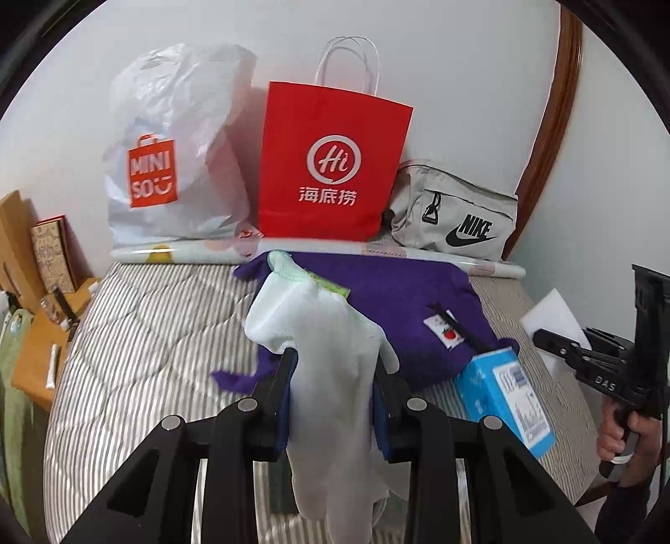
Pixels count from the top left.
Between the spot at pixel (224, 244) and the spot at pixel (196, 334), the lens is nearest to the spot at pixel (196, 334).
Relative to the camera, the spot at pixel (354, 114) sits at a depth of 0.32 m.
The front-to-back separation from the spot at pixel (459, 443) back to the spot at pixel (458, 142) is 0.42 m.
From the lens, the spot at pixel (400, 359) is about 0.31 m away.
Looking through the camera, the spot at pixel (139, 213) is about 0.29 m away.
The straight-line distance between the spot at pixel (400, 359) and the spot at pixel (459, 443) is 0.26 m.
